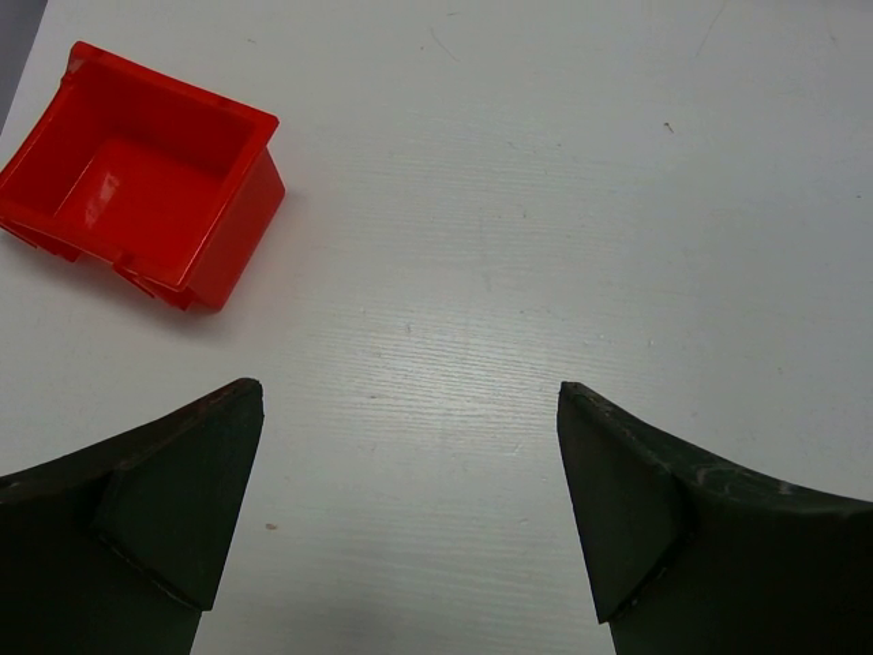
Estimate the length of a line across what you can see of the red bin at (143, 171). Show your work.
Physical size ~ 16.2 cm
Opposite edges: (33, 129), (265, 228)
Apparent size = sqrt((265 - 33)**2 + (228 - 129)**2) = 252 px
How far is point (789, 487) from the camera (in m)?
0.076
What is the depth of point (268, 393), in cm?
35.3
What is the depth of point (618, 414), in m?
0.114
